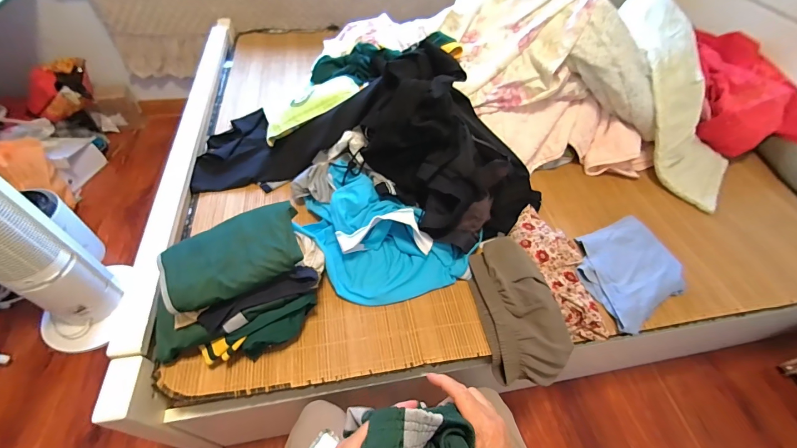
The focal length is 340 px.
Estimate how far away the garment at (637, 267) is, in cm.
83.6
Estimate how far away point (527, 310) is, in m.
0.688
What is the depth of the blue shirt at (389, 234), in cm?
81.4
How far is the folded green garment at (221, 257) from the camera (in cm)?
62.6
